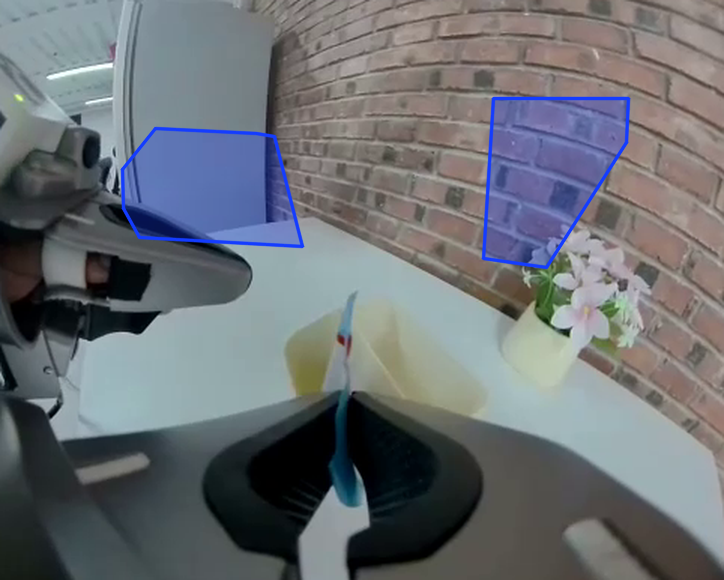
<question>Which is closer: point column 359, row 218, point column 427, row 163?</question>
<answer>The closer one is point column 427, row 163.</answer>
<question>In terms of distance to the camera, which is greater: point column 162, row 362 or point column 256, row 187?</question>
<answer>Point column 256, row 187.</answer>
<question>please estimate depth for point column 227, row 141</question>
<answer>Close to 640 millimetres.</answer>
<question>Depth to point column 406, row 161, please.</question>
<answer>Somewhere near 456 millimetres.</answer>
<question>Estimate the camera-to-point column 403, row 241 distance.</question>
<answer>It's about 533 millimetres away.</answer>
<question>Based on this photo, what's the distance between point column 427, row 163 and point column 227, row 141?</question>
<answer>Somewhere around 700 millimetres.</answer>
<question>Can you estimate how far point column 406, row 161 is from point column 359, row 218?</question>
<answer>Around 206 millimetres, point to point.</answer>
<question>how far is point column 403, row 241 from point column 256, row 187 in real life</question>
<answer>I get 662 millimetres.</answer>
